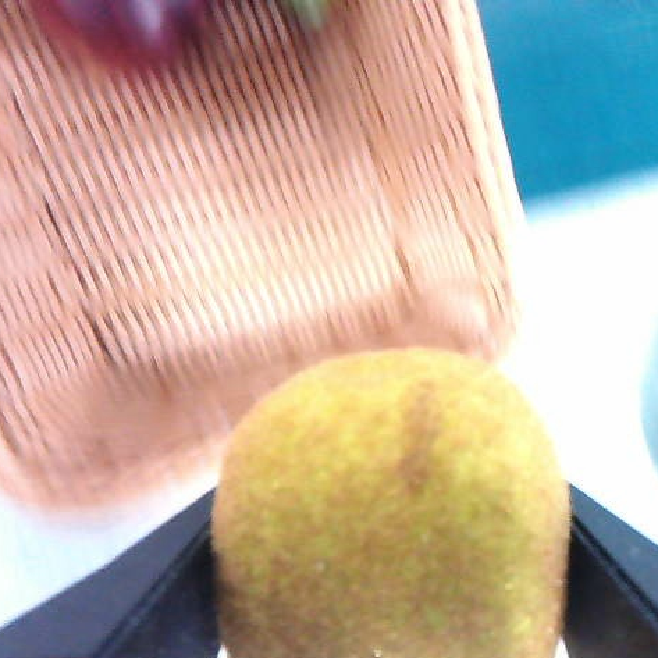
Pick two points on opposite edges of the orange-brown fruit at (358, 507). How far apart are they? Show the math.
Physical size ≈ 5.1 cm
Edge pixels: (213, 507), (569, 507)
Size in the image = 569 − 213 = 356 px
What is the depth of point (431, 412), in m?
0.086
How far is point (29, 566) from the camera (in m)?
0.266
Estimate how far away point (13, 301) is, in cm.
22.0
